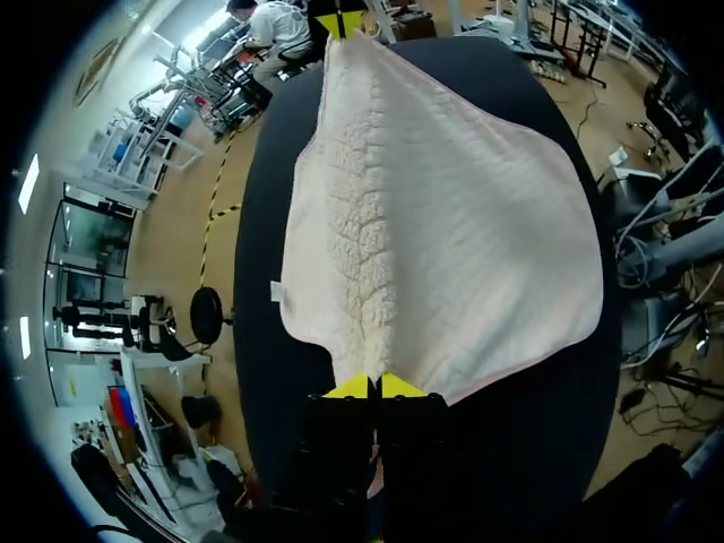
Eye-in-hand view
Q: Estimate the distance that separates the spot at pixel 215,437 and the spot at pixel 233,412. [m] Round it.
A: Somewhere around 0.52 m.
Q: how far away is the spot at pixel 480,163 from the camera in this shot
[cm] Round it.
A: I'd estimate 24 cm.
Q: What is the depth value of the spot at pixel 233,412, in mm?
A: 1388 mm from the camera.
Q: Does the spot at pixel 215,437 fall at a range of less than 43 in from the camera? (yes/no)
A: No
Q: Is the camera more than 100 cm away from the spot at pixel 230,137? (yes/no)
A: Yes
